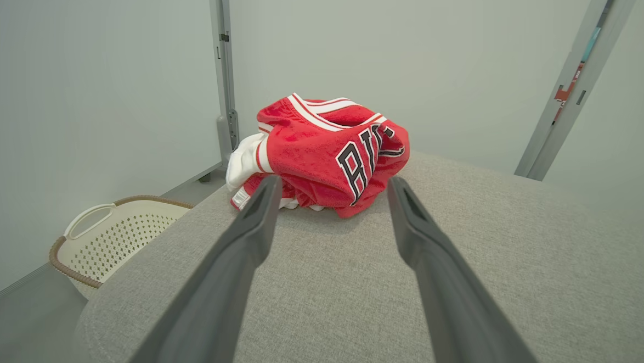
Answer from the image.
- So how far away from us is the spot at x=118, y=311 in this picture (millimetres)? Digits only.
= 231
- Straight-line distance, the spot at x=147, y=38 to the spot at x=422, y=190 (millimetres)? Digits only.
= 682
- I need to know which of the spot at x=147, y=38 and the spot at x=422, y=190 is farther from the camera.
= spot at x=147, y=38
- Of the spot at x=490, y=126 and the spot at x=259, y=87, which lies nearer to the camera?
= spot at x=490, y=126
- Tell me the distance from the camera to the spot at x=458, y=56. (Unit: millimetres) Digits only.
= 660
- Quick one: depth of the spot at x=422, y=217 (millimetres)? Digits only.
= 85
